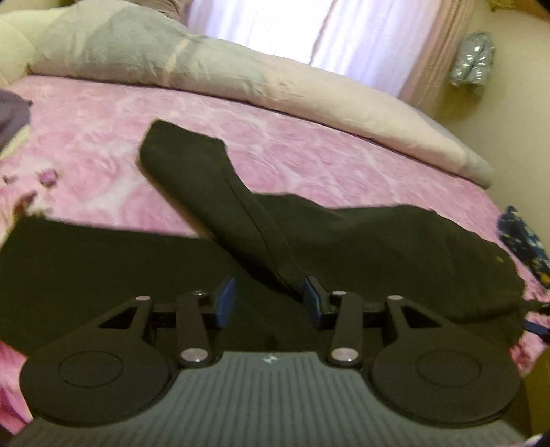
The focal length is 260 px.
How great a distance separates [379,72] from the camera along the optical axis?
1.645 m

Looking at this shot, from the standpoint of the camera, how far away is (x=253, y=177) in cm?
38.7

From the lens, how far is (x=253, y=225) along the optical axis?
0.240m

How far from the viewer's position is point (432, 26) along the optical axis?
50.63 inches

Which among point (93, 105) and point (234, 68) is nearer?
point (93, 105)

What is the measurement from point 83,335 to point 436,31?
94.05 inches

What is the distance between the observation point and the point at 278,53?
1579mm

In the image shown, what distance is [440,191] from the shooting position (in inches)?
25.95

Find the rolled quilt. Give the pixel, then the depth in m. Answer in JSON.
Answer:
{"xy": [206, 62], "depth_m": 0.589}

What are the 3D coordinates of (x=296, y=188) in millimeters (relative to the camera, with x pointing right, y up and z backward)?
(41, 47, -403)

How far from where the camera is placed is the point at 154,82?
0.575 m

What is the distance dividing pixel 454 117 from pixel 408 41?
81.8 centimetres

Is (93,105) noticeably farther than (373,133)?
No

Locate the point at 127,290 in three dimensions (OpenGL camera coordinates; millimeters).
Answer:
(-114, -58, -177)

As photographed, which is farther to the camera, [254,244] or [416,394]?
[254,244]

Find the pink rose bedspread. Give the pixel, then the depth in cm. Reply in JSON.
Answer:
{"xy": [309, 161], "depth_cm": 49.5}

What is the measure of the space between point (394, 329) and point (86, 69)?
868 millimetres

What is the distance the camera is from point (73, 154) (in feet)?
0.975

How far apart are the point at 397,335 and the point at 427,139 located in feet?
3.118
